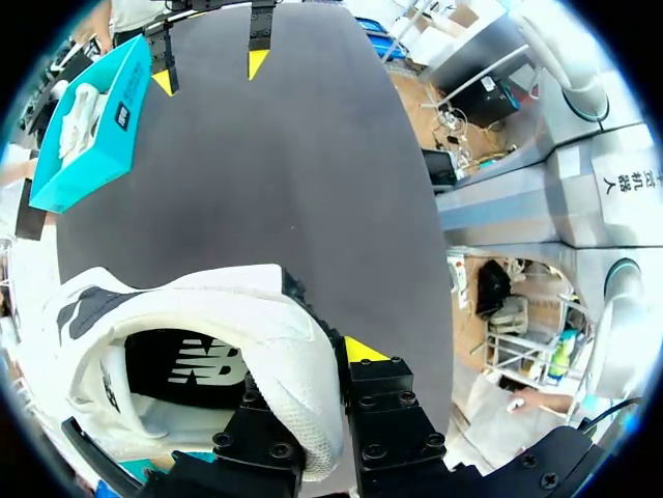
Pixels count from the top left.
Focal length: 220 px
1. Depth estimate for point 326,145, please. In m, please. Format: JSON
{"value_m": 0.391}
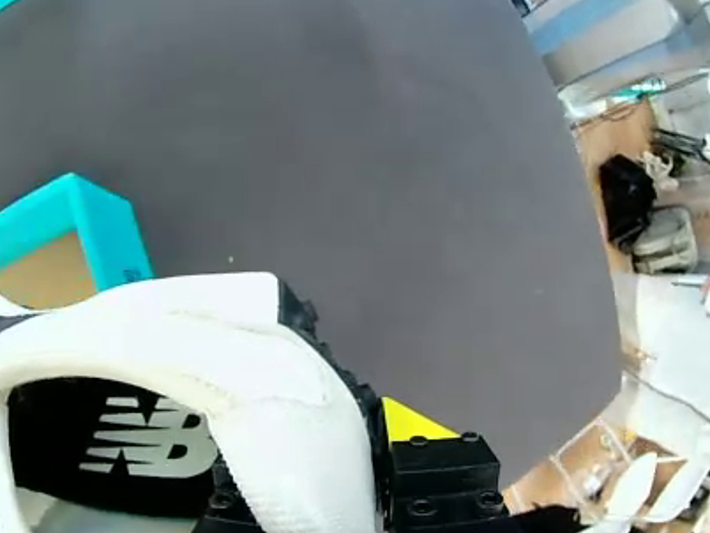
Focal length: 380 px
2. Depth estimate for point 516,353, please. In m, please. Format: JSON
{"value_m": 0.489}
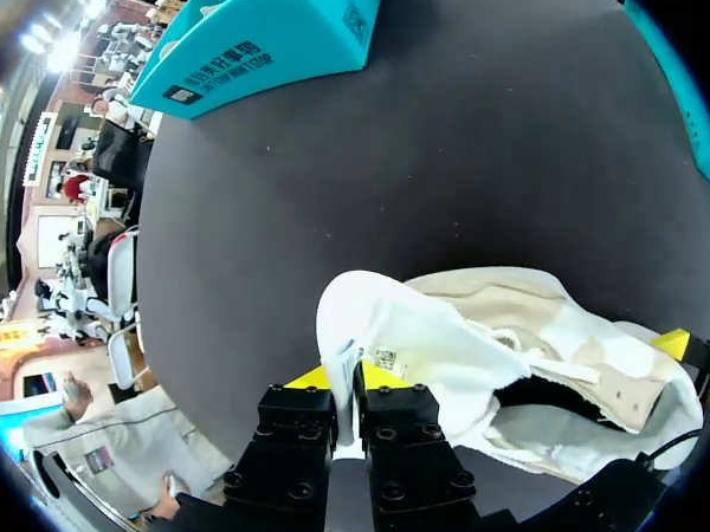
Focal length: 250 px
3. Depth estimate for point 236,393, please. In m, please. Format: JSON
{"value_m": 0.297}
